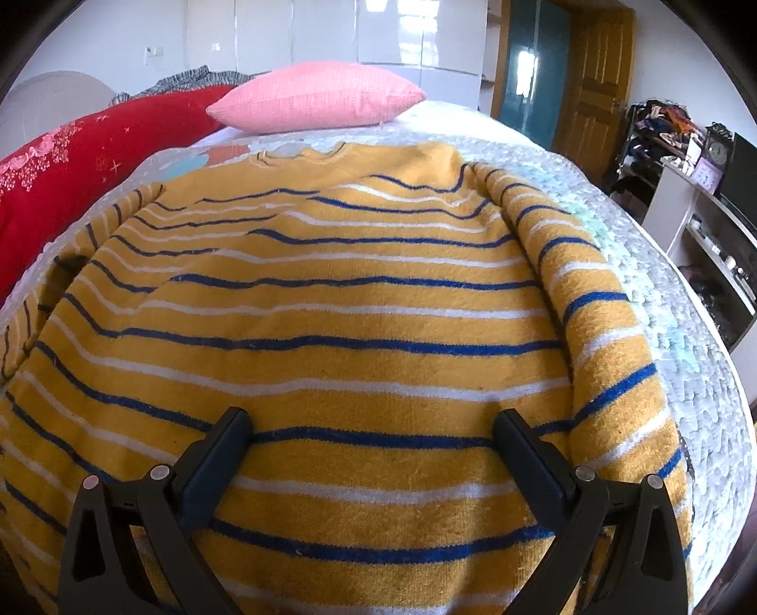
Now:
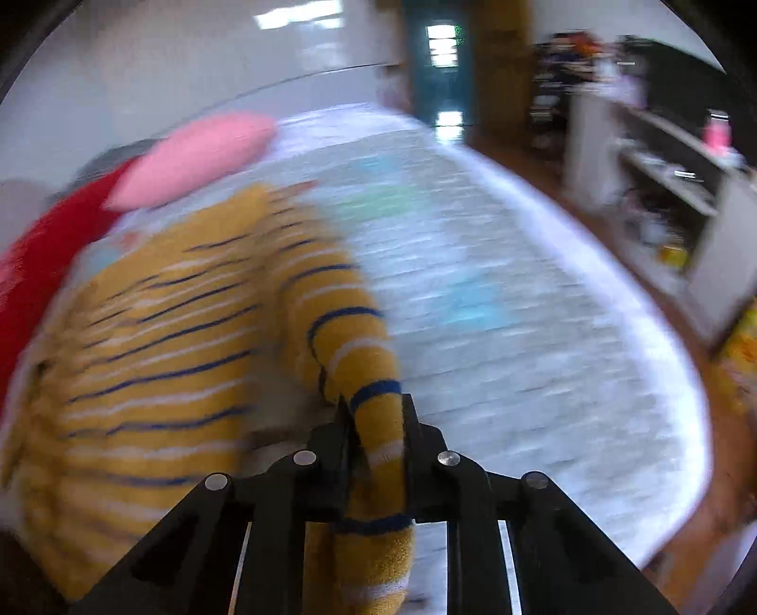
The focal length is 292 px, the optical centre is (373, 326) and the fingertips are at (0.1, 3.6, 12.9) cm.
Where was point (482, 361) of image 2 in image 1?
[698, 396]
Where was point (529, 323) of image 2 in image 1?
[707, 373]
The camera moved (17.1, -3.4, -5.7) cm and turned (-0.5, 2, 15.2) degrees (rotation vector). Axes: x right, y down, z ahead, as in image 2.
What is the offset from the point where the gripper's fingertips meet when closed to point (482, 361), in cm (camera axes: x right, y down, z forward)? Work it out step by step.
In image 1: (698, 396)
Lens distortion: too large to triangulate
Depth by eye ≈ 16.8 cm
Right of the camera ≈ 6.6 cm
Down from the camera ≈ 2.2 cm
Offset = (right, down, depth) − fingertips = (6.6, 2.2, 16.8) − (0.1, 3.6, 12.9) = (6.5, -1.4, 3.9) cm
If I closed now, would that point be between the fingertips? no
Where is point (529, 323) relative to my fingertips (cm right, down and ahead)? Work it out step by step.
In image 1: (707, 373)
Lens distortion: too large to triangulate
Depth by eye ≈ 18.0 cm
Right of the camera ≈ 10.7 cm
Down from the camera ≈ -0.2 cm
Offset = (right, down, depth) − fingertips = (10.7, -0.2, 18.0) − (0.1, 3.6, 12.9) = (10.6, -3.8, 5.1) cm
If I closed now, would that point be between the fingertips? no
